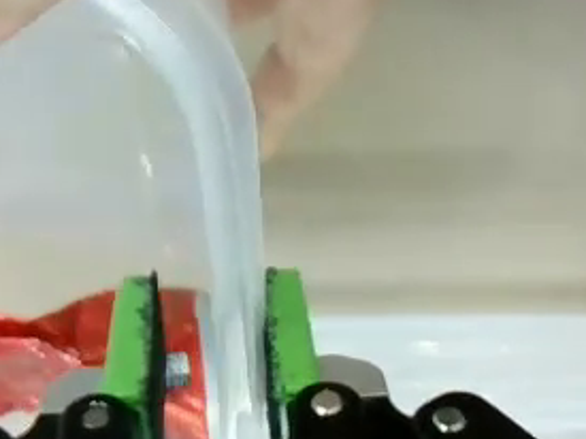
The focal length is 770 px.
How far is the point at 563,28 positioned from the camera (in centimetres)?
32.9

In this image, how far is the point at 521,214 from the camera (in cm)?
38.3

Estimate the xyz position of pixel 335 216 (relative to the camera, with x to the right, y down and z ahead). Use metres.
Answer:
(0.022, -0.001, 0.393)

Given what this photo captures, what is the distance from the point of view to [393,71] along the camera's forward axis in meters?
0.348

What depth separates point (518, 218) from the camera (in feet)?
1.262

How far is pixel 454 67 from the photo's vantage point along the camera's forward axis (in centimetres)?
34.4

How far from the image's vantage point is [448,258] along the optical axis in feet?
1.319

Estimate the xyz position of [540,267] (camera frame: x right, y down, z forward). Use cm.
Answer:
(13.2, 2.7, 40.1)

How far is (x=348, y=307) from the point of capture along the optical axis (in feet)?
1.391

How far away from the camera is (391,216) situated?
390 mm

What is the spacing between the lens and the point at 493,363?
1.414 ft

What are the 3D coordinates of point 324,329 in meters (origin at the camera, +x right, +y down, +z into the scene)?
(0.019, 0.062, 0.433)

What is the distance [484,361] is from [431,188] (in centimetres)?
11.7
